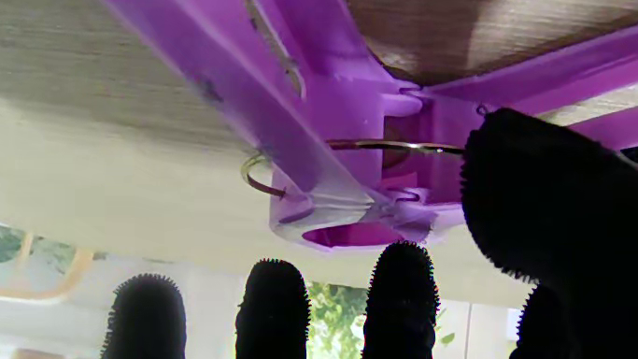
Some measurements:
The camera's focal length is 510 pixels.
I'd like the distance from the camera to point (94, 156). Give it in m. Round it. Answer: 0.23
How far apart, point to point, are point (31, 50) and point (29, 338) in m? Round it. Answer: 0.53
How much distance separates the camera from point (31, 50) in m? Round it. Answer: 0.14
